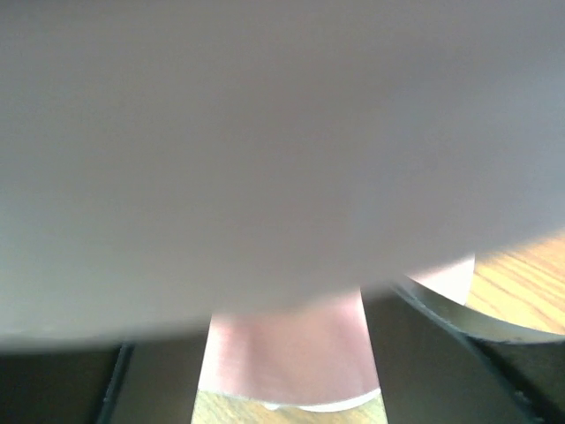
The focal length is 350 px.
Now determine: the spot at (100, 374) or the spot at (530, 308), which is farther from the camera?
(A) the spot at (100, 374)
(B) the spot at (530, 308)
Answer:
(B)
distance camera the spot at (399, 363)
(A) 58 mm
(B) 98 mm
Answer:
(B)
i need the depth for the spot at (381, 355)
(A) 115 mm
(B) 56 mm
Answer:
(A)
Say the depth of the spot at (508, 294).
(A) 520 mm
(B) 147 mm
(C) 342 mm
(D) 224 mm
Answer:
(C)
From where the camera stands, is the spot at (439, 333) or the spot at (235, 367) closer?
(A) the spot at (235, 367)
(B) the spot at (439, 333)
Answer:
(B)
